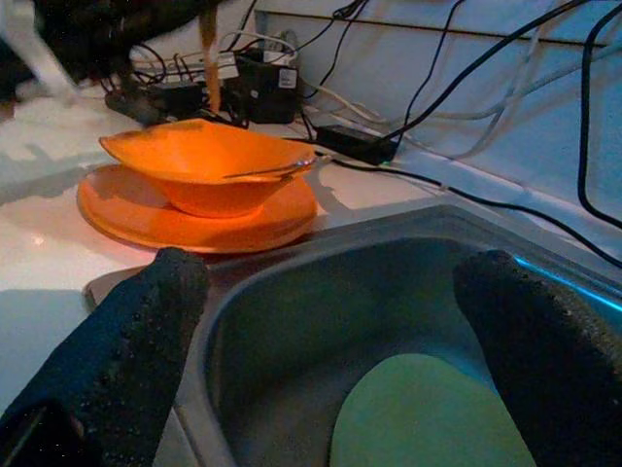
Q: Which is nearest the camera out of the orange bowl at pixel x=199, y=165 and the surface at x=369, y=89?
A: the orange bowl at pixel x=199, y=165
Q: What's the as-the-crow-flies distance from the surface at x=180, y=356 to the orange bowl at pixel x=199, y=165?
A: 369 millimeters
Q: Where along the depth axis is the orange plate at pixel x=195, y=216, counting from the camera?
A: 358 millimeters
Q: The surface at x=223, y=205 is how far from the camera?
A: 343 millimeters
Q: What distance separates the surface at x=245, y=137 from the camera?
A: 441 millimeters
